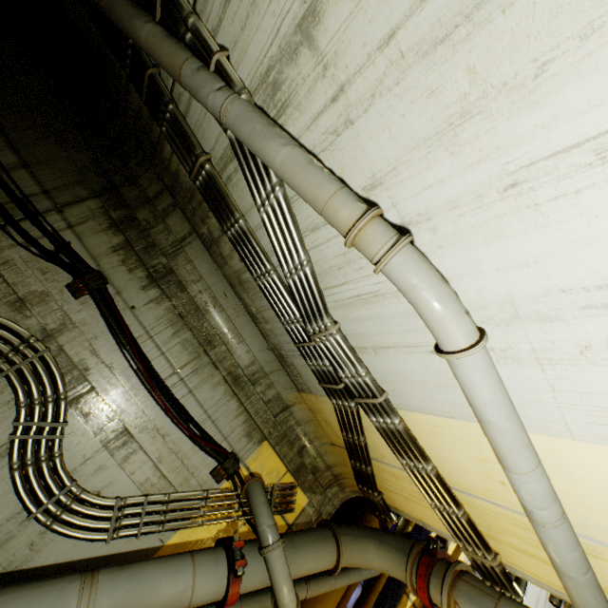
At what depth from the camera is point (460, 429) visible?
264 cm

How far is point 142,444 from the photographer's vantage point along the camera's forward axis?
379 centimetres

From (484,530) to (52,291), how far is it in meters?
5.47

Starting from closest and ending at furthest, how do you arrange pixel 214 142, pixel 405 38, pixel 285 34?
pixel 405 38, pixel 285 34, pixel 214 142

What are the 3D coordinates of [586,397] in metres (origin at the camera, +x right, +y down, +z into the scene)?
(1.64, 0.54, 1.76)

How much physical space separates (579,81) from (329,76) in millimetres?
1197

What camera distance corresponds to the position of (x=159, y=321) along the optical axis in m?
4.10

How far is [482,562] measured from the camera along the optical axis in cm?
336

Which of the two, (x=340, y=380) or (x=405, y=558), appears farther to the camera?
(x=405, y=558)

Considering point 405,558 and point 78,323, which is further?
point 405,558

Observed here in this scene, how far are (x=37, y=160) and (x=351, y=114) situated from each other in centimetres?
395

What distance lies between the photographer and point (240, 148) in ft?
7.87

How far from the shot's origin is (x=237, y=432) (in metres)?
4.46

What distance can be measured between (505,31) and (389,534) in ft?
18.4

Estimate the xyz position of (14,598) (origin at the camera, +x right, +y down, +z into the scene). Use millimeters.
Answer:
(-2483, 2524, 2609)

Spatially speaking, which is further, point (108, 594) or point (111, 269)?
point (111, 269)

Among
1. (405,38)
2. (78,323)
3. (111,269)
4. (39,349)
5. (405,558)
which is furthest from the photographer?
(405,558)

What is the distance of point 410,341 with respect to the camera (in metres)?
2.48

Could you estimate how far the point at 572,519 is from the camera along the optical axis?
2.32 meters

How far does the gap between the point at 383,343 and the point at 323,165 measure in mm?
1556

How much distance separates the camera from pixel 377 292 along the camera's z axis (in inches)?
95.8

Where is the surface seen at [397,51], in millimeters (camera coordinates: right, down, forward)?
(459, -1236, 1490)

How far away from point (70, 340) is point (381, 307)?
3.54 meters
